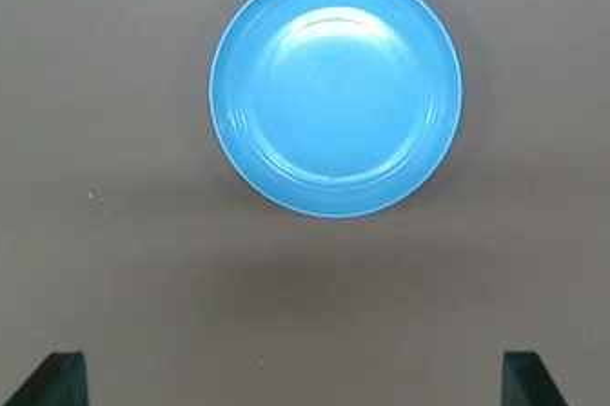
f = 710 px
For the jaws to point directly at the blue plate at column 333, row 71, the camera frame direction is up.
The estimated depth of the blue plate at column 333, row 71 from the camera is 57 cm.
